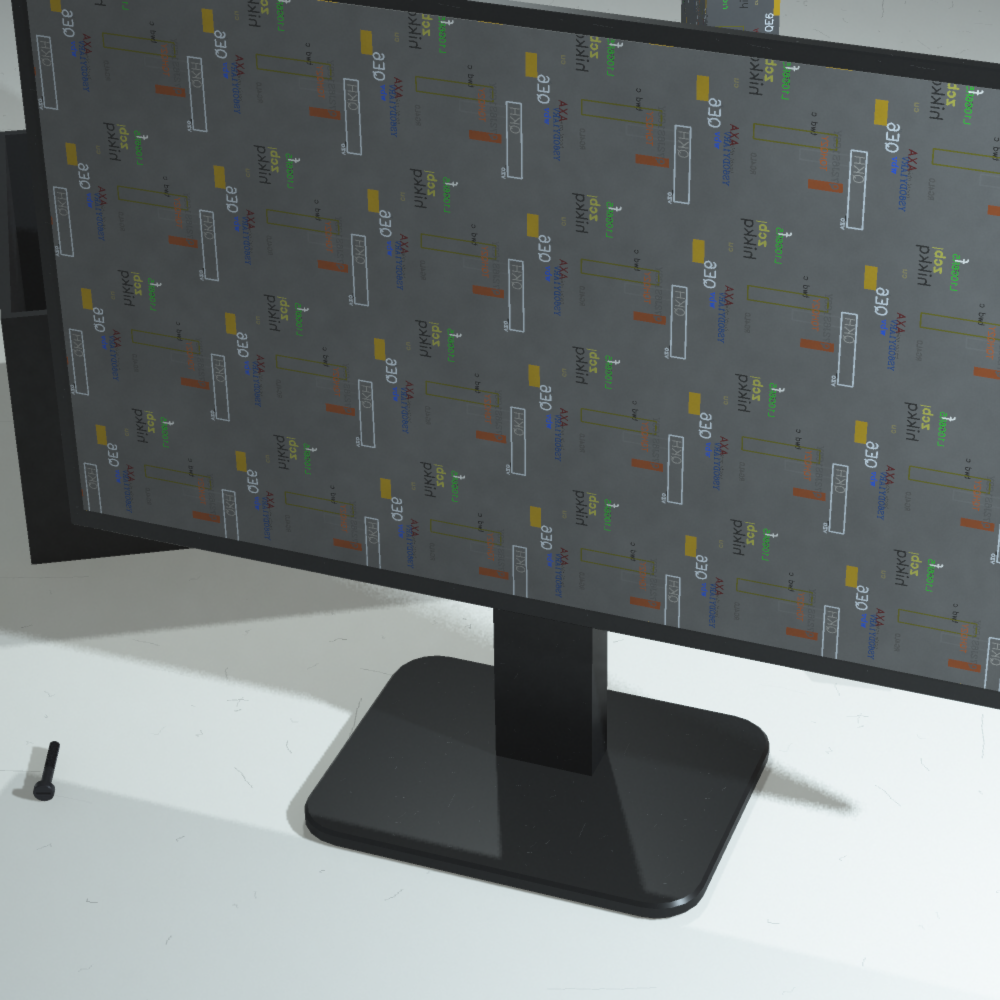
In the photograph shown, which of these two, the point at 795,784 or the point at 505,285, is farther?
the point at 795,784

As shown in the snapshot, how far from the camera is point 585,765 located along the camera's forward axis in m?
1.485

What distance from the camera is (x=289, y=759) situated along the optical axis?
1520 mm

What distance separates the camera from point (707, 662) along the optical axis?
1591 millimetres

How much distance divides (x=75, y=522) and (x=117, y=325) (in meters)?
0.135

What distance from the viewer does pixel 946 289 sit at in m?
1.252

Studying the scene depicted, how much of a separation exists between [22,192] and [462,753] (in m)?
0.557

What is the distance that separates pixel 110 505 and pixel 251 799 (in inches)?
6.92

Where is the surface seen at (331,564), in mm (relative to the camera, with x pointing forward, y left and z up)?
(1464, 89, -34)

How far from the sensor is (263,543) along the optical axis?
4.832 ft

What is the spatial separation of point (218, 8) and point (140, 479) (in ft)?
0.932

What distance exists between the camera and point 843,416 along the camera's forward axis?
51.39 inches

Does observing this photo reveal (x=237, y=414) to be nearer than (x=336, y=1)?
No

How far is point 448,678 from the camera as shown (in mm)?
1565

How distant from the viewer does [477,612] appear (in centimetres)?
163.8

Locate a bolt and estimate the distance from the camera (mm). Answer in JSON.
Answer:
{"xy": [45, 784], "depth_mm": 1487}

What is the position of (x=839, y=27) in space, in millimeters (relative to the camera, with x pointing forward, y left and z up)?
(2376, -291, 405)

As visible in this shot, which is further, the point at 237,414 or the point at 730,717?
the point at 730,717
